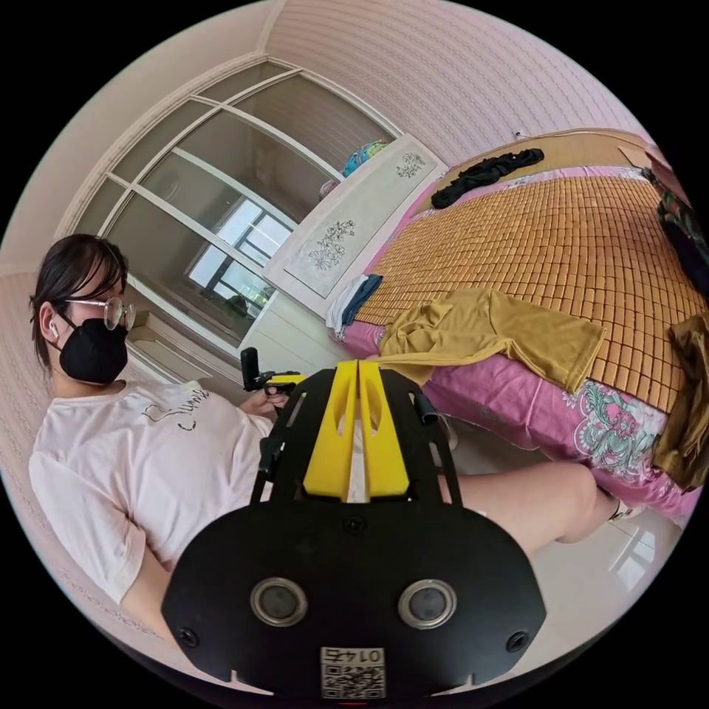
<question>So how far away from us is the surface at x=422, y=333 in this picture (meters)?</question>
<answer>Approximately 0.522 meters</answer>
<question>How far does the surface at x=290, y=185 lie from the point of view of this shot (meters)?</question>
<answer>Approximately 1.196 meters</answer>
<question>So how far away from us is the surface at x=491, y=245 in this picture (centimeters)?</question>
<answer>Approximately 50.2 centimeters</answer>
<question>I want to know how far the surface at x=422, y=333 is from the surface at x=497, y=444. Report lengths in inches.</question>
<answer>Approximately 22.6 inches</answer>
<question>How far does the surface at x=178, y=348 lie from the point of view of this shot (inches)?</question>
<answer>Approximately 71.1 inches</answer>
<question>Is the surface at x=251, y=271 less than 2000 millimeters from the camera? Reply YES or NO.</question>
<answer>YES</answer>
